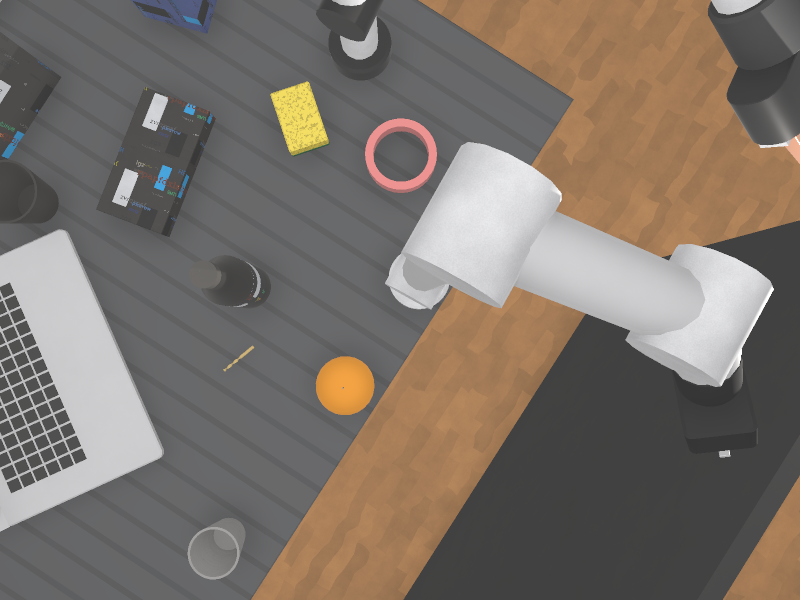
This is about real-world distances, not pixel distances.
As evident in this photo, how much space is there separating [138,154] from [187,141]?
0.068m

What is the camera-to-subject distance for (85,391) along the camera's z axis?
0.967m

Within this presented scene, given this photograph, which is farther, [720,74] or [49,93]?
[720,74]

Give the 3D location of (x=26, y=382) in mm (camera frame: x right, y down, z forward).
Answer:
(-508, 112, 966)

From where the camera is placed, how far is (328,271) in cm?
98.5

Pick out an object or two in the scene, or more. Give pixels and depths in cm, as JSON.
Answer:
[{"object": "bottle", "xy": [231, 281], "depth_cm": 81.0}, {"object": "box", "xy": [156, 162], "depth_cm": 95.4}]

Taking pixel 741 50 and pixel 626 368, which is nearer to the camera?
pixel 741 50

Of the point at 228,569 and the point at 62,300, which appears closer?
the point at 228,569

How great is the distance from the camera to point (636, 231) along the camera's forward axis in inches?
70.27

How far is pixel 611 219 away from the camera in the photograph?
1.786m

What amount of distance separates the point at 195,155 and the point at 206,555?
53.3 cm

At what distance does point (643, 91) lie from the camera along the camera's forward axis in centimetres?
179.8

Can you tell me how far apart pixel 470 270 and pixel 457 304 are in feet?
4.670

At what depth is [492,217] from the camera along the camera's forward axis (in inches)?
14.16

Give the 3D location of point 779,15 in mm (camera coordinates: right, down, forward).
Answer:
(294, -221, 551)

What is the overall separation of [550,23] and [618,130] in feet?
1.058

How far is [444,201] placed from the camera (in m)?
0.371

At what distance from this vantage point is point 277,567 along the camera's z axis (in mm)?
1753
